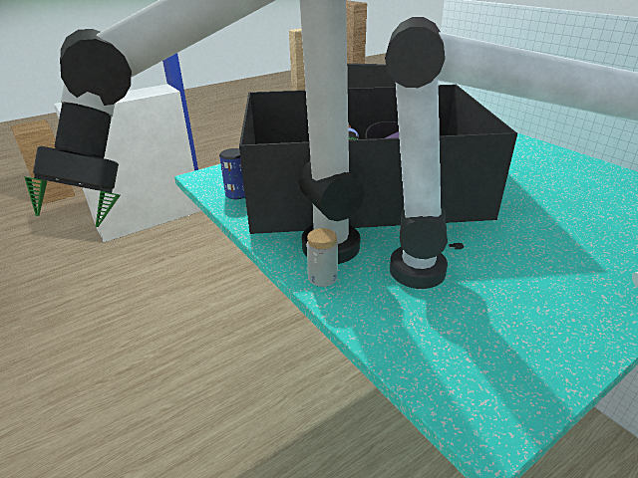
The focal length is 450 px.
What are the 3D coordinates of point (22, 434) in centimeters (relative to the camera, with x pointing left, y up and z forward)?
(108.0, -71.4, 163.5)

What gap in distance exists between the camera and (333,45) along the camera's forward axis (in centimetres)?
73.3

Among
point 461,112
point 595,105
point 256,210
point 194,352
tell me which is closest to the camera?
point 595,105

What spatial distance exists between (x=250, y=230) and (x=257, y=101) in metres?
0.437

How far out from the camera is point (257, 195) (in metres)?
1.005

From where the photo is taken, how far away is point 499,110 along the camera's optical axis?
1604 millimetres

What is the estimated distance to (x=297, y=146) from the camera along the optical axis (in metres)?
0.949

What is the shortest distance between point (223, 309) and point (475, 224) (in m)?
1.430

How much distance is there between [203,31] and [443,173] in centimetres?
58.4

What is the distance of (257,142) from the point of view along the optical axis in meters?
1.349

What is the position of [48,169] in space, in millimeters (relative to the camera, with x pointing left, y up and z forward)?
(419, 107, 694)

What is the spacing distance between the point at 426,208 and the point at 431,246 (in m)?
0.074

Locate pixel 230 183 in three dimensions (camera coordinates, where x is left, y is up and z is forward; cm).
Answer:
(23.0, 14.4, 117.2)

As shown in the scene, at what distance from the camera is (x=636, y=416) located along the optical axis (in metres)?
1.565

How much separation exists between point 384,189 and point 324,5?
17.10 inches

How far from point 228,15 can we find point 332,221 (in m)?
0.421

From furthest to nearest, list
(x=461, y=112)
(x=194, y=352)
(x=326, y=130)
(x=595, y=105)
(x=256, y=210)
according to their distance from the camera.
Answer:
(x=194, y=352), (x=461, y=112), (x=256, y=210), (x=326, y=130), (x=595, y=105)

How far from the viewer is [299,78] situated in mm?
2434

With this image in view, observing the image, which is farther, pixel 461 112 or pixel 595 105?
pixel 461 112

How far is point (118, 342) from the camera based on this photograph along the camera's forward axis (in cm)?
200.8

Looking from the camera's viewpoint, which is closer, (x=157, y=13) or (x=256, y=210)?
(x=157, y=13)

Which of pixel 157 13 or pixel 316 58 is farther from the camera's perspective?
pixel 316 58

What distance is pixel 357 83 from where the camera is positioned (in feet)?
9.176
